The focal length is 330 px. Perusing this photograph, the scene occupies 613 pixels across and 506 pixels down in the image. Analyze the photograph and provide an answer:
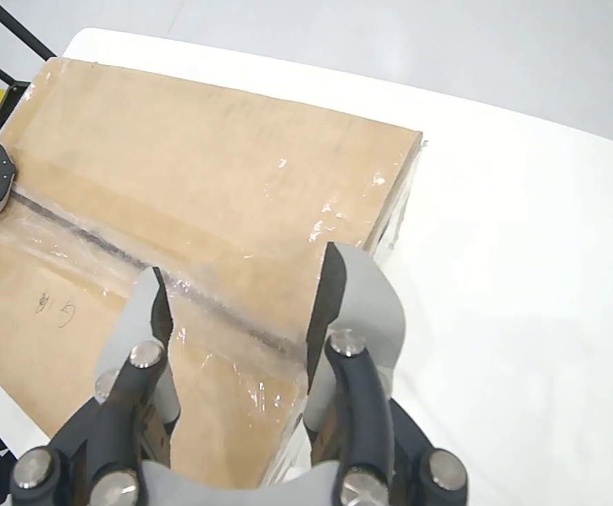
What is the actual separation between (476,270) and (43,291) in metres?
0.339

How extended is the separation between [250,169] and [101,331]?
133mm

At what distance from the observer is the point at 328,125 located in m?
0.189

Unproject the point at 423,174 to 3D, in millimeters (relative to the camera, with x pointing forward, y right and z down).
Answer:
(332, 110, -72)

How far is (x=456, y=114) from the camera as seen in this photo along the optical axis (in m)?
0.340

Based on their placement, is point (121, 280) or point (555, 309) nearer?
point (121, 280)

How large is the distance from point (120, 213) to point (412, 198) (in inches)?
10.07

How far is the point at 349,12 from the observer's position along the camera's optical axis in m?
1.163

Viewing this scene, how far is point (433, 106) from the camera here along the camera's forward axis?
34.6cm

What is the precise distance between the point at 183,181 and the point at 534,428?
31.6 centimetres

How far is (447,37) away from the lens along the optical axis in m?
1.071

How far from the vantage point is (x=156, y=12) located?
133.2cm

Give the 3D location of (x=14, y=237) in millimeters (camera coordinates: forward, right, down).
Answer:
(213, -214, -10)

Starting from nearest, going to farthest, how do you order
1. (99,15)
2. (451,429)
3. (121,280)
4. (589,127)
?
(121,280)
(451,429)
(589,127)
(99,15)

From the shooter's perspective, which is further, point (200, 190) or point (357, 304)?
point (200, 190)

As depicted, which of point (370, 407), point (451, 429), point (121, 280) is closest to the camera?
point (370, 407)

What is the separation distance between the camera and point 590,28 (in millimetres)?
991

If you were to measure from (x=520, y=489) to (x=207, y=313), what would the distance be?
27.5cm

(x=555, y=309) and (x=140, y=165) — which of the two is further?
(x=555, y=309)

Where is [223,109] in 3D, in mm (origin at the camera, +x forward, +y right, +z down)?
(204, -53, -89)

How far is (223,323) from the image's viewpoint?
173mm

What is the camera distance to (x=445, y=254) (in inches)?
12.33

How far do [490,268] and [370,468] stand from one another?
0.924ft
